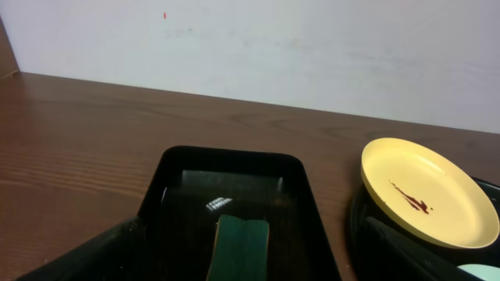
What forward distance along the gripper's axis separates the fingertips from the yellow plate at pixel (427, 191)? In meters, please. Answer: 0.222 m
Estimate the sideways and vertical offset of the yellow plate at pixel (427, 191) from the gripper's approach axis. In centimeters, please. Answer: right 25.3 cm, then down 15.2 cm
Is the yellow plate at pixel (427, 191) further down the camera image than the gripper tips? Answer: no
